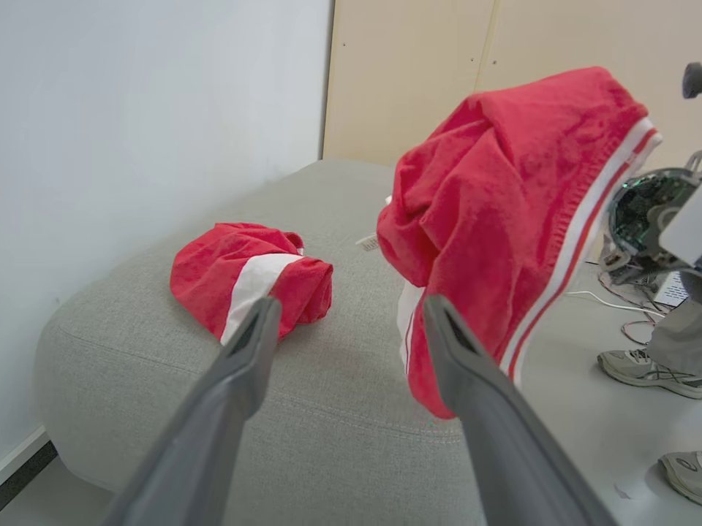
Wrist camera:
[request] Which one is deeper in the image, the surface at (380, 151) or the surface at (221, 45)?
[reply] the surface at (380, 151)
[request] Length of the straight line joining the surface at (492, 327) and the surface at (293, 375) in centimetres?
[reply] 23 cm
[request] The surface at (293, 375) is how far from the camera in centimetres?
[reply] 36 cm
